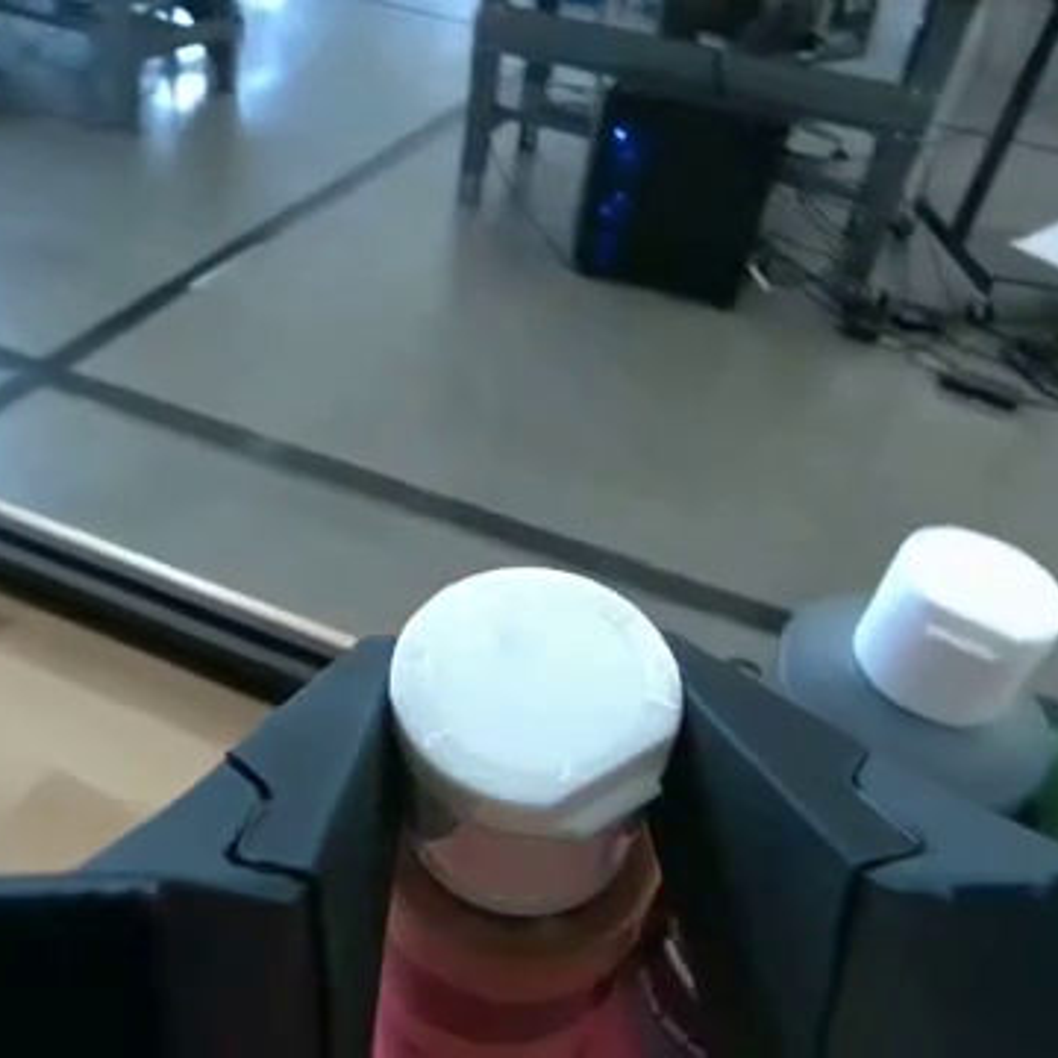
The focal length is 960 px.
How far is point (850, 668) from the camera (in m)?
0.173
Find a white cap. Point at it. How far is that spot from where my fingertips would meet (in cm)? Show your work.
Where the fingertips would meet: at (540, 681), depth ~ 10.9 cm
White cap: at (959, 633), depth ~ 15.5 cm
Forward = object depth - fingertip depth = 15.5 - 10.9 = 4.6 cm
Right of the fingertips ~ 7.3 cm
Down from the fingertips ~ 0.0 cm
Straight-line distance = sqrt(forward**2 + right**2 + down**2) = sqrt(4.6**2 + 7.3**2 + 0.0**2) = 8.6 cm
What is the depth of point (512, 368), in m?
2.190
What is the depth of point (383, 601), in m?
1.573
